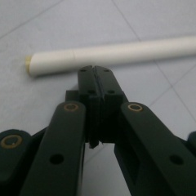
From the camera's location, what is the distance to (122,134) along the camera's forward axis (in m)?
0.080

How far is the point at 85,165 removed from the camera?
11.1 cm

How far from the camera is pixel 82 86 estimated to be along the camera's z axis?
87mm

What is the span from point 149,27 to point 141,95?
50 mm

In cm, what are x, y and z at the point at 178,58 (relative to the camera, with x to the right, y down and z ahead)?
(5.9, -2.9, 13.7)

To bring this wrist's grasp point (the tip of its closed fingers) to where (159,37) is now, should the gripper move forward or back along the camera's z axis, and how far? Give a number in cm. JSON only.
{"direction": "forward", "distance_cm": 2.6}

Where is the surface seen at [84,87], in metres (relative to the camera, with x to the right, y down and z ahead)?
(-0.007, -0.005, 0.085)

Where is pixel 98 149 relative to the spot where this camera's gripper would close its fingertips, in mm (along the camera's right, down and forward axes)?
(6, 38, 7)

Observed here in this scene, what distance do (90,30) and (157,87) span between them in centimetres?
6.1

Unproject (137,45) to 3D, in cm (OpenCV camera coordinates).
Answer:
(2.7, -3.6, 12.5)

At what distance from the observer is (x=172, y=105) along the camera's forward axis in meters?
0.133

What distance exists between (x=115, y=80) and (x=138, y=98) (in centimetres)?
3.8

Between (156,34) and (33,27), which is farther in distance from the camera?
(156,34)

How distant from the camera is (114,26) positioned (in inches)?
4.84

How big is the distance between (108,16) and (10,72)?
0.244ft

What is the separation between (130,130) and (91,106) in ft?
0.071

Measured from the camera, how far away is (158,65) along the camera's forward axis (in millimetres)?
132

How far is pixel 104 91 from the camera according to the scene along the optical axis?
83 millimetres

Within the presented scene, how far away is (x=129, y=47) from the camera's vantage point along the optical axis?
12.3 cm

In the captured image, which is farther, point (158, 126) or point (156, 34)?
point (156, 34)

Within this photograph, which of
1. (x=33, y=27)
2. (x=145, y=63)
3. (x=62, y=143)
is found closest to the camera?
(x=62, y=143)

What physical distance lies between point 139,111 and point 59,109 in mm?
35

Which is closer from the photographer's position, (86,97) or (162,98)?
(86,97)

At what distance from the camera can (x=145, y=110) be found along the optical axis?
8.0cm

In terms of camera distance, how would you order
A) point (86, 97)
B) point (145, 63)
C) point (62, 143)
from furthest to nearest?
point (145, 63)
point (86, 97)
point (62, 143)

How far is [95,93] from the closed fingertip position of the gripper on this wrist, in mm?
26

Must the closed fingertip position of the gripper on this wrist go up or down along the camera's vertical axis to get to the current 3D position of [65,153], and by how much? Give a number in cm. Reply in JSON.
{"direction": "down", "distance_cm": 2.2}
